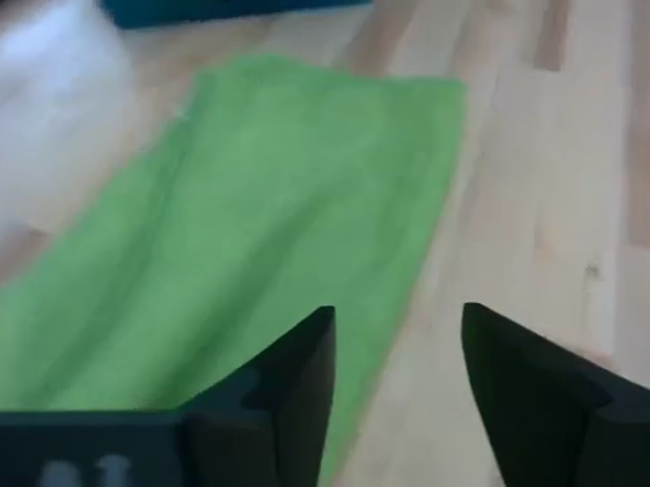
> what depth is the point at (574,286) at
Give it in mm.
223 millimeters
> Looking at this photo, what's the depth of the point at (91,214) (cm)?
27.5 centimeters
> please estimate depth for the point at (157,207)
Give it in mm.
274 millimeters
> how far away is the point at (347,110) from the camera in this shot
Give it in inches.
12.3 inches
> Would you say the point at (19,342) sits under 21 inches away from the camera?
Yep
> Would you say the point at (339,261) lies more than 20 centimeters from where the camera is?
Yep
